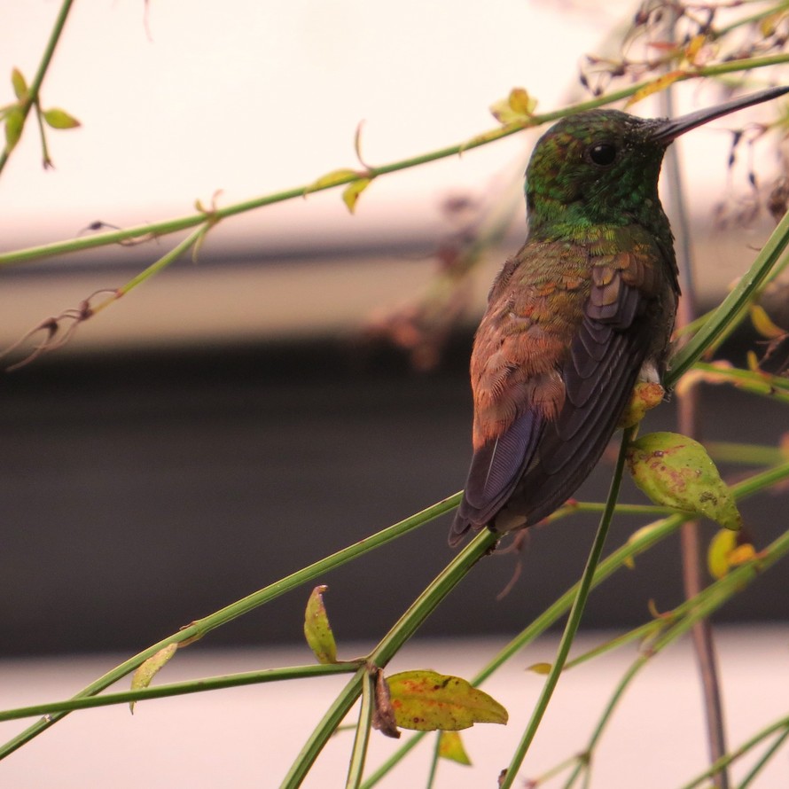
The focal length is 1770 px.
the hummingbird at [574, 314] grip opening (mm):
27
